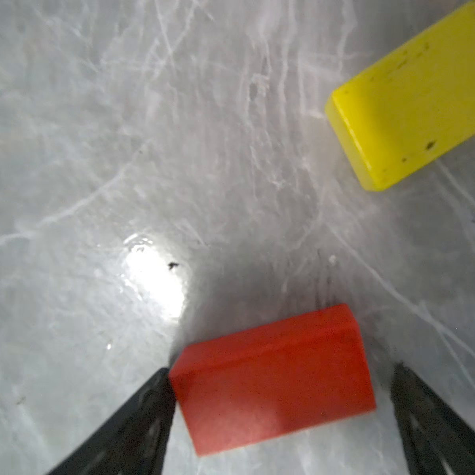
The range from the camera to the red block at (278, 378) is 8.1 cm.
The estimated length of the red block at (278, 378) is 5.8 cm.
